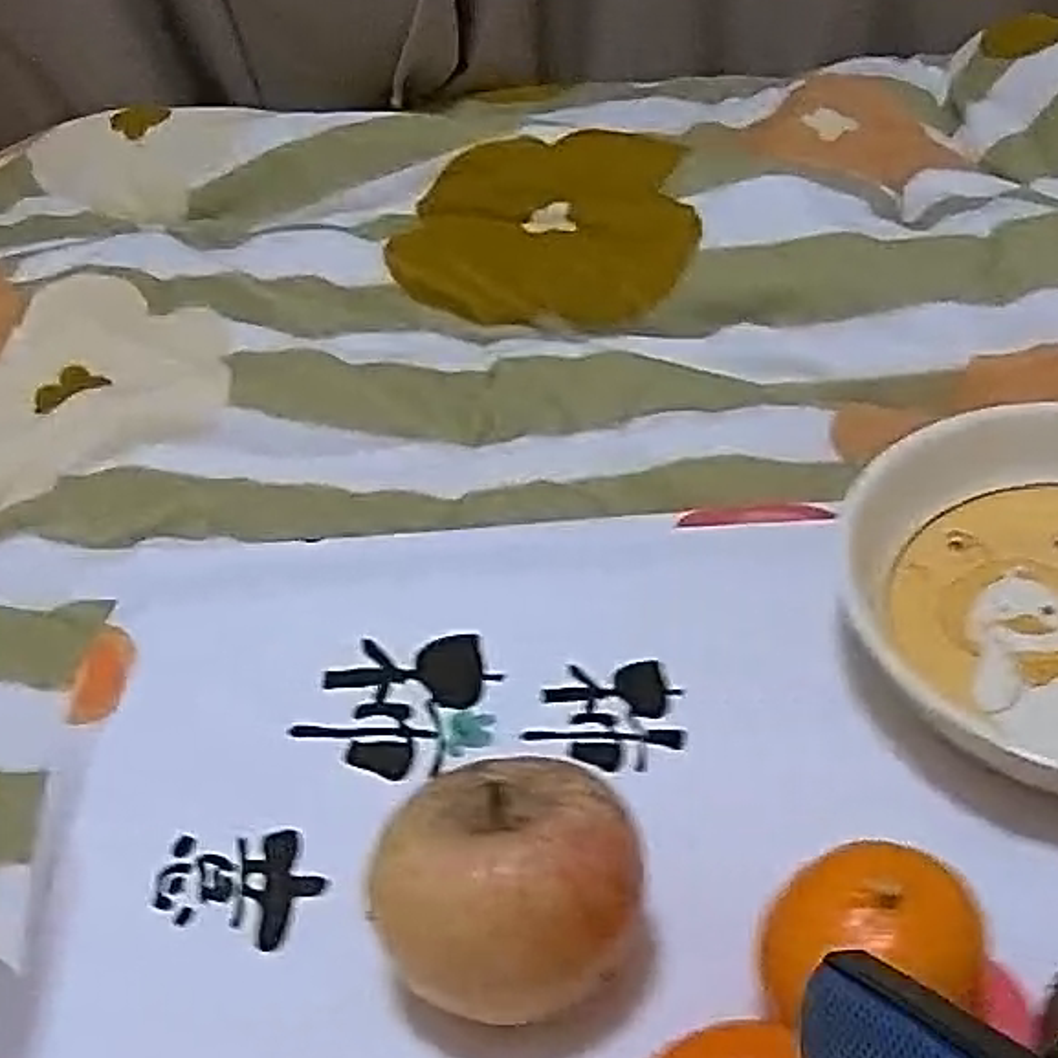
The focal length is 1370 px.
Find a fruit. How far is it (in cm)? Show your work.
Position in the image: (506, 879)
Edge pixels: (367, 892), (640, 892)
Size in pixels = 640 - 367 = 273 px
True size ~ 7.0 cm
Distance from the camera = focal length * true size / size in pixels = 1370 * 7.0 / 273 = 35.1 cm
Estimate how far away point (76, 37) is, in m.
1.371
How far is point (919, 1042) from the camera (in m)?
0.114
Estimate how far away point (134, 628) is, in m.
0.530
